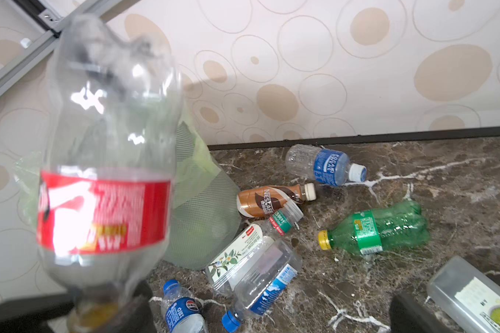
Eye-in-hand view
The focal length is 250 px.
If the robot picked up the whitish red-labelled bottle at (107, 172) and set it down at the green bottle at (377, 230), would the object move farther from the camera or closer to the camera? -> farther
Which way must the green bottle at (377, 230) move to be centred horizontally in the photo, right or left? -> left
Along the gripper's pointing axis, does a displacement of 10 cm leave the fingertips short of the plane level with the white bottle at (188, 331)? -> yep
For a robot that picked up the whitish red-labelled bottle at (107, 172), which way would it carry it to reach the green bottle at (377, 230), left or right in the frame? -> right
